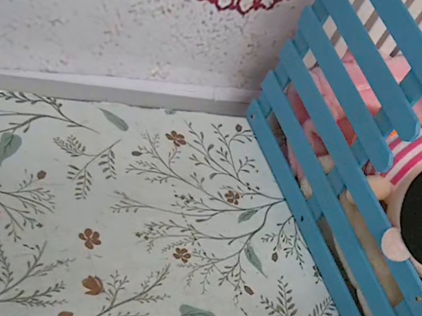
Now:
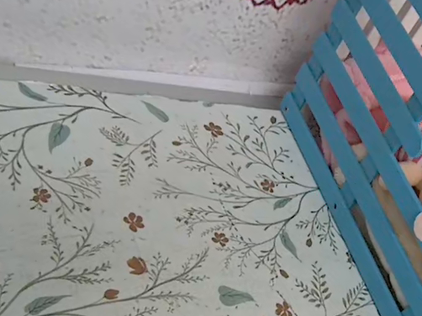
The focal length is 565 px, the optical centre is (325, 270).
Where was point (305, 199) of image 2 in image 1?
[271, 211]
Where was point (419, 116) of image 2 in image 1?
[386, 130]
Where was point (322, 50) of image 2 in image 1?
[288, 58]
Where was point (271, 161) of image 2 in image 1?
[236, 172]
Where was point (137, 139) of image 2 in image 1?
[94, 150]
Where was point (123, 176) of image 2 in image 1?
[79, 190]
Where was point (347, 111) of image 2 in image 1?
[314, 121]
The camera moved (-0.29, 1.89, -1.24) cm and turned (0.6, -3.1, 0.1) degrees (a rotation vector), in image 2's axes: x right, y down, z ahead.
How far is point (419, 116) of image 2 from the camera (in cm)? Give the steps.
Match in image 1: (386, 130)
Lens distortion: small, but non-square pixels can throw off triangulation
Depth by eye ≈ 49.2 cm
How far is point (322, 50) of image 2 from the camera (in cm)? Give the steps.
Match in image 1: (288, 58)
Lens distortion: small, but non-square pixels can throw off triangulation
Depth by eye ≈ 57.4 cm
